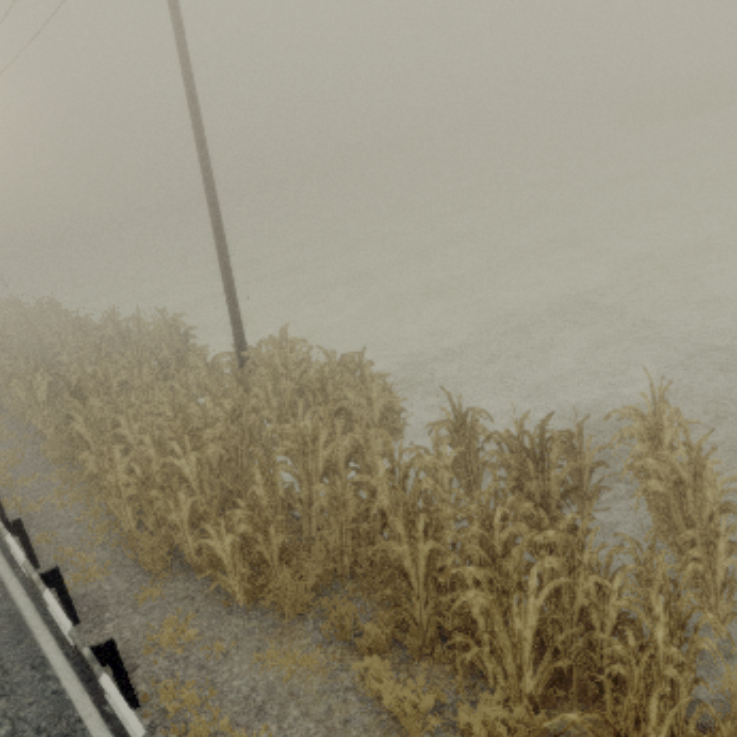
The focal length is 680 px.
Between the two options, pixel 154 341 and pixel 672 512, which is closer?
pixel 672 512

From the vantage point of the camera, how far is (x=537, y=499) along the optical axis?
842cm

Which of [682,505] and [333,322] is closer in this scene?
[682,505]

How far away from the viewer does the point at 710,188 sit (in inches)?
1153

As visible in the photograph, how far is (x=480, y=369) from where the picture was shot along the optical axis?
15425 mm

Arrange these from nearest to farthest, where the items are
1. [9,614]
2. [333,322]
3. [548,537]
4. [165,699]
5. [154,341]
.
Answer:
[548,537], [165,699], [9,614], [154,341], [333,322]

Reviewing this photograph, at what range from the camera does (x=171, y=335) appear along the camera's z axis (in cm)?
1916

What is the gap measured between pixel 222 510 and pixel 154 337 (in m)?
10.7

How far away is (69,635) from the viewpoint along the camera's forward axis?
7.12 metres

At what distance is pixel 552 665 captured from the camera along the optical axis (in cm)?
646

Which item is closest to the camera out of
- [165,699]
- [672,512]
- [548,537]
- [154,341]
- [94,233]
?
[548,537]

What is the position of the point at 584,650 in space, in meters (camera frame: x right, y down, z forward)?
(1.96, 2.62, 6.82)

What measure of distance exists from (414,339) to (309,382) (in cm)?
666

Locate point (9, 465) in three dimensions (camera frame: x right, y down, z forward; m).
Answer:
(-8.13, 2.18, 14.48)

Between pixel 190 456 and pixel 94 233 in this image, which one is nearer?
pixel 190 456

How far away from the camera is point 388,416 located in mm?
11815

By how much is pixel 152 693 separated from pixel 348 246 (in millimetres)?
29301

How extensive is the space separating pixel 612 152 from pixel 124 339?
34855mm
